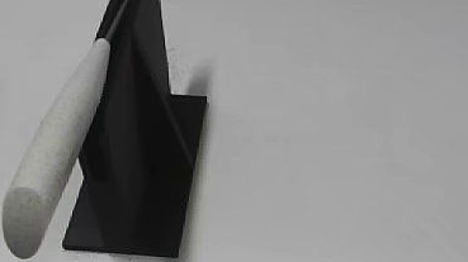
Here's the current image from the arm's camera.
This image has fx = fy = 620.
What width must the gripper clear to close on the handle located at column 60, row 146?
2.0 centimeters
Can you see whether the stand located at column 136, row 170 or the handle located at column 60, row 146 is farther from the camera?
the stand
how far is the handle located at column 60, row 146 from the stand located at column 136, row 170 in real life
12.9 centimeters
